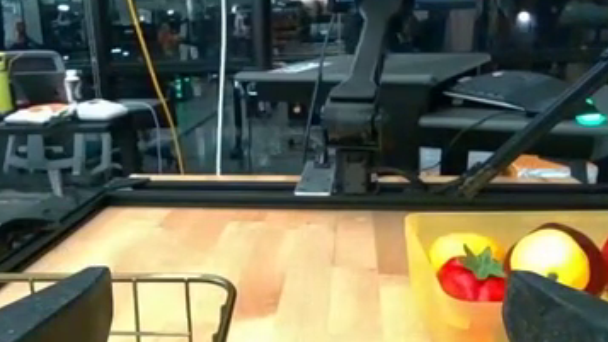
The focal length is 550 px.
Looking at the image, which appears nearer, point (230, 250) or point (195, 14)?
point (230, 250)

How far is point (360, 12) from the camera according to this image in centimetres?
87.7

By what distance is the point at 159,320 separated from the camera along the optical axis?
0.480 metres

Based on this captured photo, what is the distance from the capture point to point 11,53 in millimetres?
2200

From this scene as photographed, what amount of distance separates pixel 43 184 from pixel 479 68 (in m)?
2.715

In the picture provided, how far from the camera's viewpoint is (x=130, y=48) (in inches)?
128.60

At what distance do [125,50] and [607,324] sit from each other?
3453mm

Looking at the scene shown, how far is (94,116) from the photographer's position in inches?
78.72

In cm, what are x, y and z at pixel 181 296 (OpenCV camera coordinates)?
(-12.0, 12.2, 52.2)

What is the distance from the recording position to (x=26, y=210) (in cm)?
300.0

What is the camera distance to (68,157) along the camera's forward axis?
2.719 m

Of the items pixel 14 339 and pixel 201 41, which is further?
pixel 201 41

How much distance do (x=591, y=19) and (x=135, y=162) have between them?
2.553 meters

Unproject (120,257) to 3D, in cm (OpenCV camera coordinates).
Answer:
(-21.2, 10.0, 61.6)

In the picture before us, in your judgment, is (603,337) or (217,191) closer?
(603,337)

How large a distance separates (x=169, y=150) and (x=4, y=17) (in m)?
1.320

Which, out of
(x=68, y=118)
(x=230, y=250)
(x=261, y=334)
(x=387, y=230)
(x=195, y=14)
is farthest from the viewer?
(x=195, y=14)

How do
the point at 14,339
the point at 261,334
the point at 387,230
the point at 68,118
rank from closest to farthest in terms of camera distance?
the point at 14,339, the point at 261,334, the point at 387,230, the point at 68,118

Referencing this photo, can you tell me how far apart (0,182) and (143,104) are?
160.0 cm

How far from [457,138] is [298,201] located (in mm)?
452

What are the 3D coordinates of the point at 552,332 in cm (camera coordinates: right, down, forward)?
(4.2, 2.7, 9.4)

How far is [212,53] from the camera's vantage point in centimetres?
342.0

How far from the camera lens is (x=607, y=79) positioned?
0.723 m
